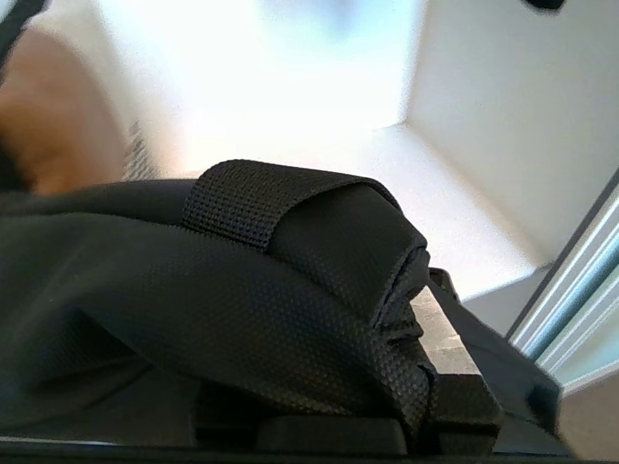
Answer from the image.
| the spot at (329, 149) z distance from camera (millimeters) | 997 |
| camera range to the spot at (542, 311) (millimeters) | 766 |
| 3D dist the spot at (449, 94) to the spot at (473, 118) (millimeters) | 92 |
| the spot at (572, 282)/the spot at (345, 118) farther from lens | spot at (345, 118) |
